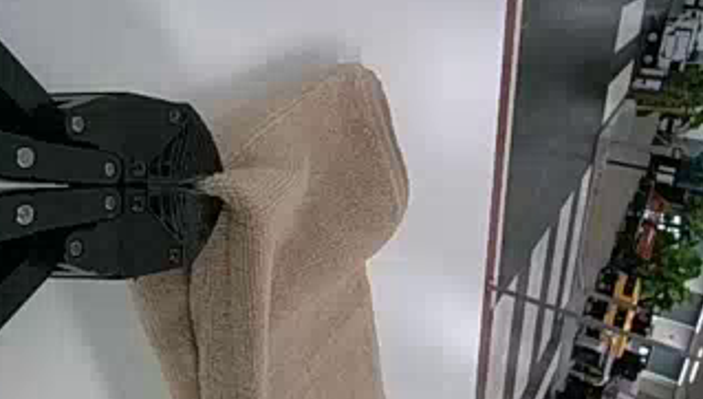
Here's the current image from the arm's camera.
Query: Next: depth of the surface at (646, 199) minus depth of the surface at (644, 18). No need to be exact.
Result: 16 ft, approximately.
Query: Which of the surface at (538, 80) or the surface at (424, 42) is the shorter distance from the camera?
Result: the surface at (424, 42)
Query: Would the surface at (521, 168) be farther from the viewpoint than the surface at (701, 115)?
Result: nope
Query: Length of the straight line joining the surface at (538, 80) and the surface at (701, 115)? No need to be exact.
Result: Looks like 19 ft.
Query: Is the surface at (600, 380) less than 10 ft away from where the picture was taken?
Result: nope
